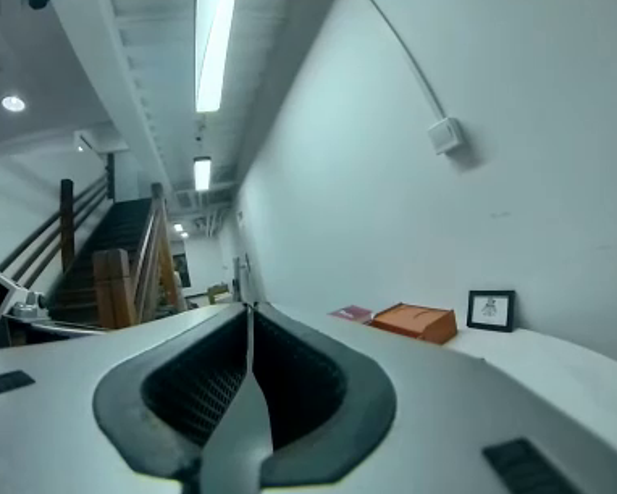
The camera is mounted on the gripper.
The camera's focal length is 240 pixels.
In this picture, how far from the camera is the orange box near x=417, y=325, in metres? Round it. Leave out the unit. 0.76
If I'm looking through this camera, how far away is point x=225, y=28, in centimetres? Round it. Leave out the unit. 83
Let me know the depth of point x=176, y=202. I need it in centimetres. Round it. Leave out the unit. 384
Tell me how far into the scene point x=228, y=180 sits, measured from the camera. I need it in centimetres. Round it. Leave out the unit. 384
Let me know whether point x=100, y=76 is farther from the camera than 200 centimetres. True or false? false
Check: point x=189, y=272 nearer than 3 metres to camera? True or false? false
